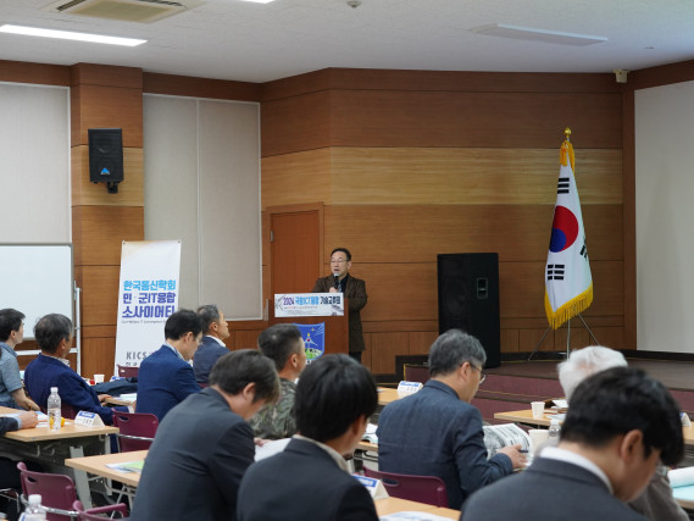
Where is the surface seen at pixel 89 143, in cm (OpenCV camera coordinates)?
(-277, -126, 1014)

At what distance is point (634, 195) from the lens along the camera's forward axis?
11.3m

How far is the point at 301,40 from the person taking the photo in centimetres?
936

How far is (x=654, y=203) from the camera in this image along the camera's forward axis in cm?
1108

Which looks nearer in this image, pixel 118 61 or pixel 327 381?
pixel 327 381

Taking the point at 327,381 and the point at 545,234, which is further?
the point at 545,234

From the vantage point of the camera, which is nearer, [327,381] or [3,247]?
[327,381]

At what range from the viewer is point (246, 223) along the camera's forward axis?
454 inches

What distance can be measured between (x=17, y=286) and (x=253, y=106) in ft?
12.0

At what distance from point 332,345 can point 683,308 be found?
4240 mm

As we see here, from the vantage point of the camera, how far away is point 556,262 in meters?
10.6

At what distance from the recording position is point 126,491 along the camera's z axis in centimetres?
473

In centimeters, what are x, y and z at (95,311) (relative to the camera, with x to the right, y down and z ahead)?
(-276, 56, 1034)

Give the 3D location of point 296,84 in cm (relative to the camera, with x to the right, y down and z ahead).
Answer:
(-59, -206, 1110)

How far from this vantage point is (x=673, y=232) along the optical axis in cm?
1090

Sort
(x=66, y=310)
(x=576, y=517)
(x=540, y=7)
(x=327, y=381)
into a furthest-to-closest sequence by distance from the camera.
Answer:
(x=66, y=310)
(x=540, y=7)
(x=327, y=381)
(x=576, y=517)

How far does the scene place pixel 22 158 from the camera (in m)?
10.2

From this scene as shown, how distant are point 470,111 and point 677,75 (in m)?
2.35

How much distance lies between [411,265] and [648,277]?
9.31 ft

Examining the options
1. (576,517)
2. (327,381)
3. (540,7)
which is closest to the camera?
(576,517)

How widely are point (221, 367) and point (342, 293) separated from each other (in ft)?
20.2

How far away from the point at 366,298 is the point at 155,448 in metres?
6.91

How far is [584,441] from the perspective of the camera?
1789 millimetres
